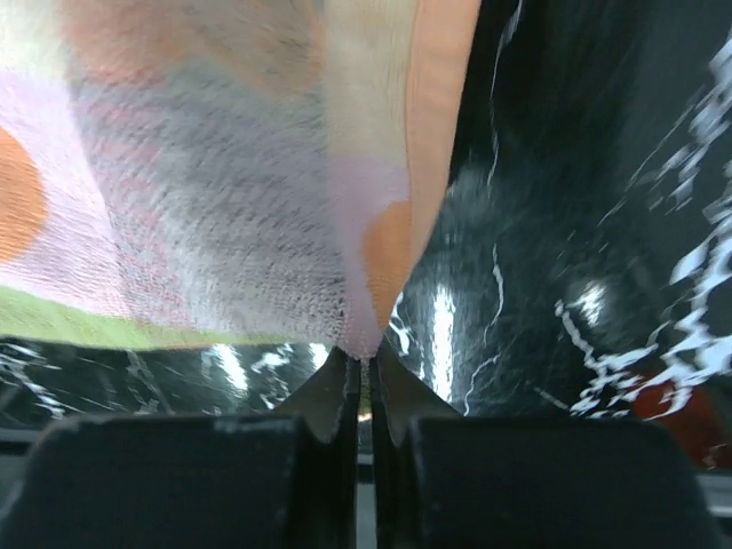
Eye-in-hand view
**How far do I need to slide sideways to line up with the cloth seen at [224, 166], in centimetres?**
4.5 cm to the left

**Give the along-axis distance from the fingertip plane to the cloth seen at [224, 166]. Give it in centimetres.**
About 3.9 cm

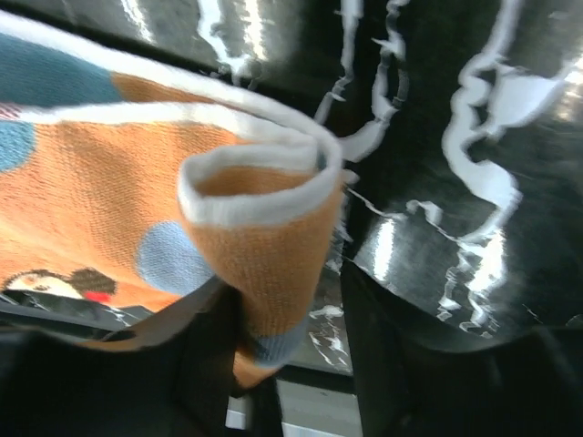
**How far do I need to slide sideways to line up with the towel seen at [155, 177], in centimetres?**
4.4 cm to the left

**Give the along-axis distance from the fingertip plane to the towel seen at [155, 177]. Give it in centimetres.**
About 0.6 cm

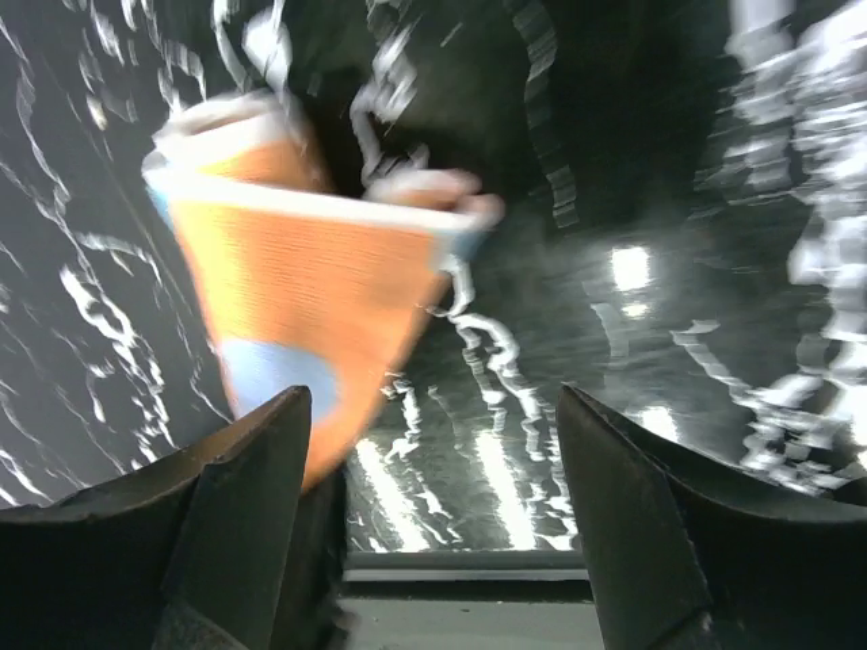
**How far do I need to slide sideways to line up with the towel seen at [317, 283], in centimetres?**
3.2 cm to the left

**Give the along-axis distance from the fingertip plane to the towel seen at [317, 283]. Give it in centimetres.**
About 2.4 cm

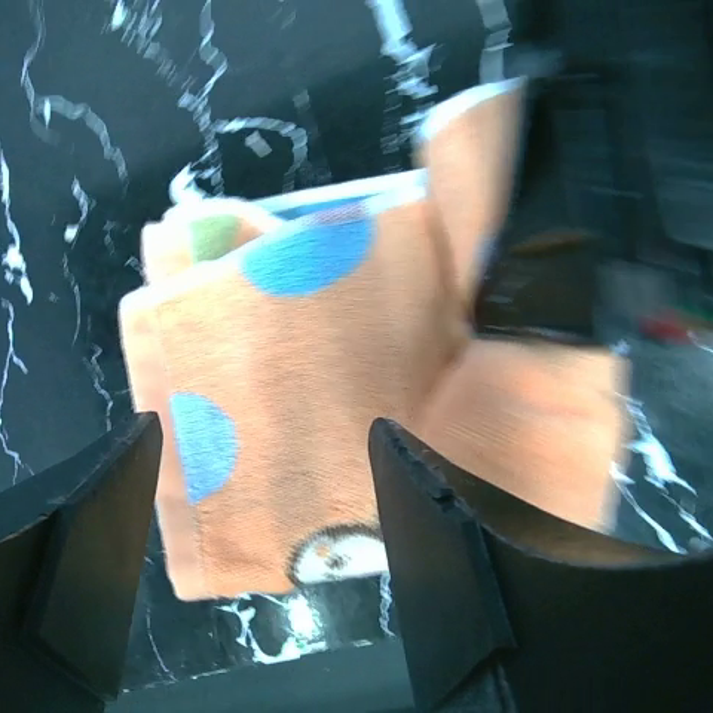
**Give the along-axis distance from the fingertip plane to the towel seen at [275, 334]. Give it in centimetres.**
About 5.5 cm

